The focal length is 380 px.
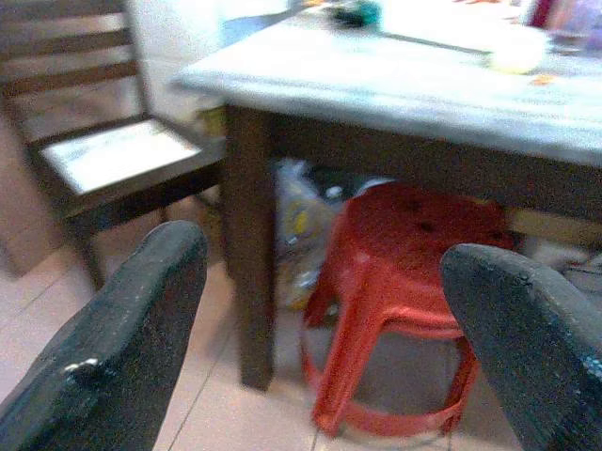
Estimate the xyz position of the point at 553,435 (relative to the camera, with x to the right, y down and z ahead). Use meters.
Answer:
(0.042, 0.036, 0.065)

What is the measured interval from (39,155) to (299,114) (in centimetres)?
69.9

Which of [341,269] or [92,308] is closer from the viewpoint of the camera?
[92,308]

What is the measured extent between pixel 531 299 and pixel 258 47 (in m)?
0.509

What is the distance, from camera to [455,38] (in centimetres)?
60.1

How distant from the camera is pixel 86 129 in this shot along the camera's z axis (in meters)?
0.929

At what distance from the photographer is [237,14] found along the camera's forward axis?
950 millimetres

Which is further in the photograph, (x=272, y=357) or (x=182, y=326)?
(x=272, y=357)

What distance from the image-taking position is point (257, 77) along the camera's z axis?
15.92 inches

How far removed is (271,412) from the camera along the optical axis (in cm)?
84.3

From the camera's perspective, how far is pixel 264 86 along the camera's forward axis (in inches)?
15.50

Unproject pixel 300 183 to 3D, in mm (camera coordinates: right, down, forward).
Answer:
(-12, -96, 928)

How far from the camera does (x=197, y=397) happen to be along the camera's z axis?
33.55 inches

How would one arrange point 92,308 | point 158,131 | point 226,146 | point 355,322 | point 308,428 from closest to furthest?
1. point 92,308
2. point 226,146
3. point 355,322
4. point 308,428
5. point 158,131

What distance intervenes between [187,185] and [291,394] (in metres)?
0.524

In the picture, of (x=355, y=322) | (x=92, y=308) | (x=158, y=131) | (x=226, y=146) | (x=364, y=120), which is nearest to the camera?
(x=92, y=308)

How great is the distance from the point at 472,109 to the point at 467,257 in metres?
0.321

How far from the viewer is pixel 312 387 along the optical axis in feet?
2.609

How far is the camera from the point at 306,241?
93.6cm

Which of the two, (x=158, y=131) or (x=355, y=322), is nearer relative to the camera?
(x=355, y=322)

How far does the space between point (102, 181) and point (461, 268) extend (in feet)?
2.673

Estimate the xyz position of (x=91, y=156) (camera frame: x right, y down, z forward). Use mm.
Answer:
(-469, -147, 839)

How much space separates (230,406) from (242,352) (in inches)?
6.35
